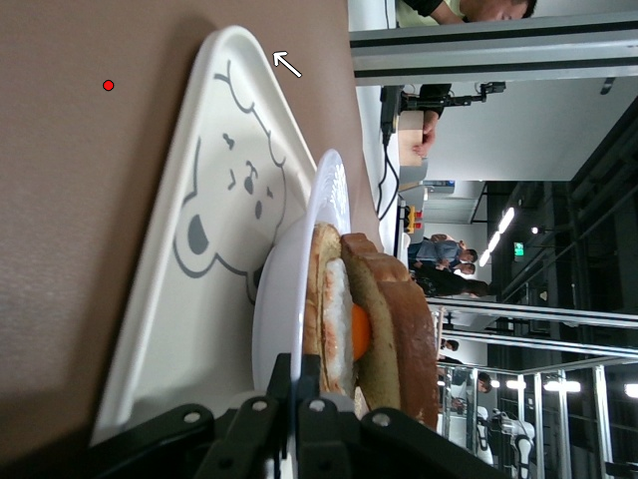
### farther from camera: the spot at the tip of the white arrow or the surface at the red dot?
The spot at the tip of the white arrow.

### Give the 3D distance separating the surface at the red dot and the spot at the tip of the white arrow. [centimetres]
14.8 centimeters.

